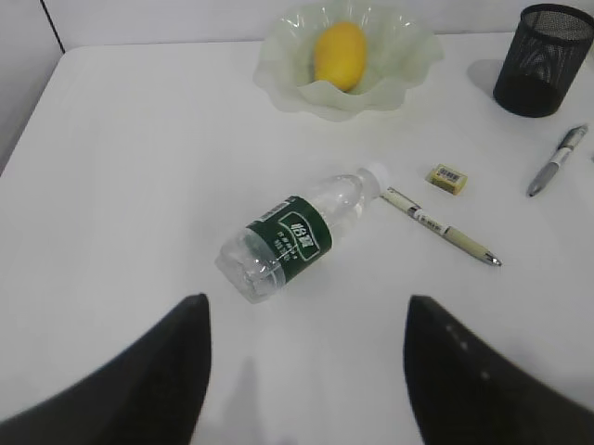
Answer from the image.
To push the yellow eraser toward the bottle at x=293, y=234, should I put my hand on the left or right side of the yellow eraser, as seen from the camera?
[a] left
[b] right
b
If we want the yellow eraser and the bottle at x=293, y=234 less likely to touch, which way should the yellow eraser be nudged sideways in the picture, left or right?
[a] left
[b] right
b
